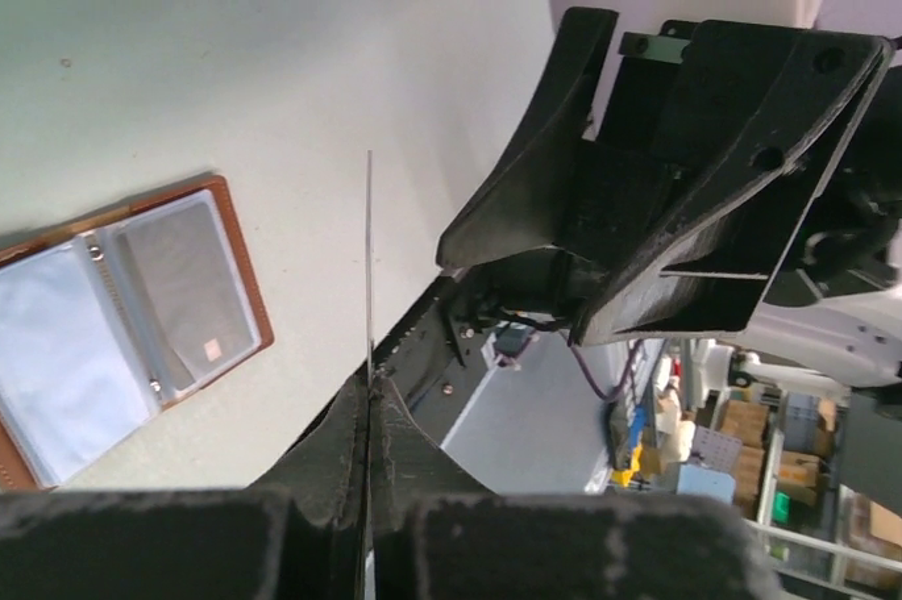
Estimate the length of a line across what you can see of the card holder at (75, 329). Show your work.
Actual span ~ 10.0 cm
Edge pixels: (36, 239), (111, 448)
Span in pixels = sqrt((111 - 36)**2 + (448 - 239)**2) = 222 px
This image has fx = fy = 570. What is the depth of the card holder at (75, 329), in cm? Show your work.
Depth = focal length * actual span / span in pixels = 570 * 10.0 / 222 = 25.7 cm
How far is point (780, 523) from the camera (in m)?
3.704
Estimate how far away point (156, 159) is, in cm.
28.2
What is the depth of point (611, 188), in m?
0.240
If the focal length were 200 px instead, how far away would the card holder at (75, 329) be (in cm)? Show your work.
Depth = focal length * actual span / span in pixels = 200 * 10.0 / 222 = 9.0 cm
